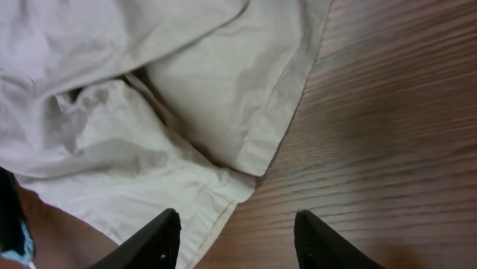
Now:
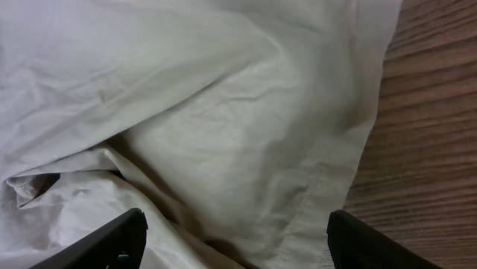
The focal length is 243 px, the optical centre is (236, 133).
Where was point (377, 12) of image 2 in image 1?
out of view
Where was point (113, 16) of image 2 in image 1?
out of view
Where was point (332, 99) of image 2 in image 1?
out of view
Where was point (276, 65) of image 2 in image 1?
out of view
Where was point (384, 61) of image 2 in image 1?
out of view
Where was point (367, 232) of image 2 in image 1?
on the gripper
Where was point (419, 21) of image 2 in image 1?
out of view
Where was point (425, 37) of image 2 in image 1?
out of view
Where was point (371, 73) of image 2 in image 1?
out of view
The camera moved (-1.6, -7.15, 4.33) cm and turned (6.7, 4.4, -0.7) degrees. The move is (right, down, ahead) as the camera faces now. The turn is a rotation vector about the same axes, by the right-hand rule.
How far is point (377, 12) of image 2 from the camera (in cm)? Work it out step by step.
In image 1: out of view, so can't triangulate
Depth ≈ 13.4 cm
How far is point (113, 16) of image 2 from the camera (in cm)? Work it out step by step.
In image 1: out of view, so can't triangulate
Depth ≈ 19.0 cm
